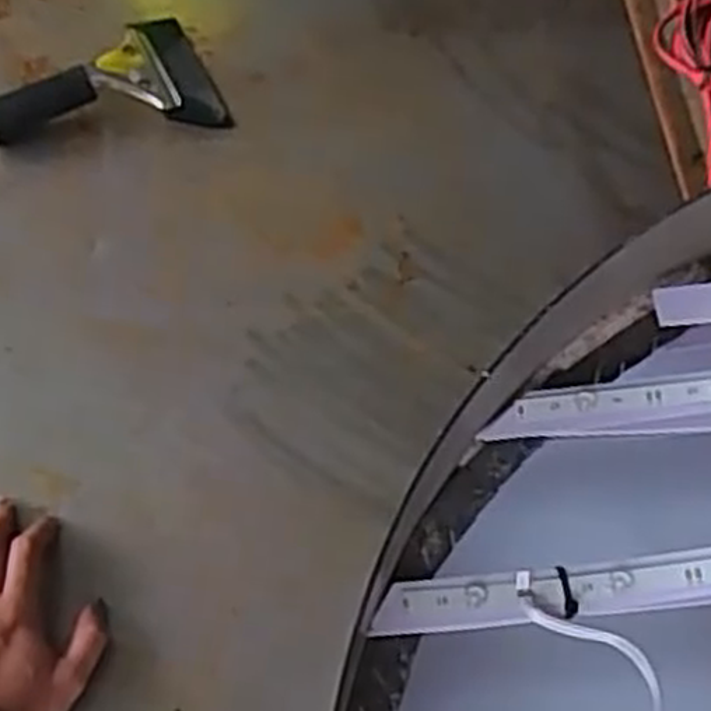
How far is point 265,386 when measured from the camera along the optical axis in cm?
72.5

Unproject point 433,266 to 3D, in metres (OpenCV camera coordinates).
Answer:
(0.054, -0.061, 0.776)

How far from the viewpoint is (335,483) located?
2.221 ft

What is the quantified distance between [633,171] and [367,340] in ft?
0.80

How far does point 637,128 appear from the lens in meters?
0.85

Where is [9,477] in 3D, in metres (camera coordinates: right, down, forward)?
(-0.222, 0.079, 0.675)

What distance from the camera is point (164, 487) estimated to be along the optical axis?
67.4 cm

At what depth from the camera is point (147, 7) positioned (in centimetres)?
93.4

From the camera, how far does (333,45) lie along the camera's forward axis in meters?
0.91

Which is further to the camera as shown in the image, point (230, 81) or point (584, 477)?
point (230, 81)

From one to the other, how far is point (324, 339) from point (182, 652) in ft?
0.79

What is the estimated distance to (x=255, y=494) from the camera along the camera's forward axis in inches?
26.41

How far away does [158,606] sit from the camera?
630 millimetres

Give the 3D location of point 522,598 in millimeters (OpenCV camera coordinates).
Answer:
(86, 126, 550)

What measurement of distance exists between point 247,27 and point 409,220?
241mm

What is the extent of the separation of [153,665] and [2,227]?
1.151ft

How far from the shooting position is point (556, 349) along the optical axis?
63.5 centimetres

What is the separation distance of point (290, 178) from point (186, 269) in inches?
4.53

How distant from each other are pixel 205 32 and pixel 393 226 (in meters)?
0.25
